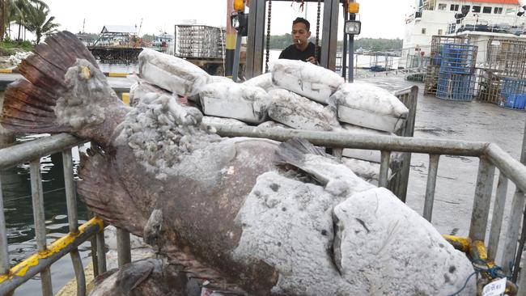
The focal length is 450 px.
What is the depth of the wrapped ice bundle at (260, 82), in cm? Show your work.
Edge pixels: (244, 83), (271, 73)
Real size: about 25.2 cm
Size in the image = sqrt((271 - 244)^2 + (83 - 73)^2) = 29 px
Distance = focal length * real size / size in the image = 450 * 25.2 / 29 = 391.0 cm
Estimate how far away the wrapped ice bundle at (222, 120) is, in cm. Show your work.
Edge pixels: (202, 119), (246, 123)
Real size: about 32.6 cm
Size in the image = sqrt((246 - 202)^2 + (123 - 119)^2) = 44 px
Distance = focal length * real size / size in the image = 450 * 32.6 / 44 = 333.4 cm
